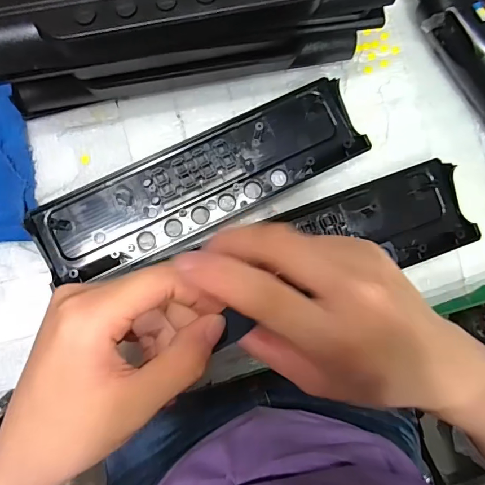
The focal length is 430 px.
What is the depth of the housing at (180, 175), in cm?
31.1
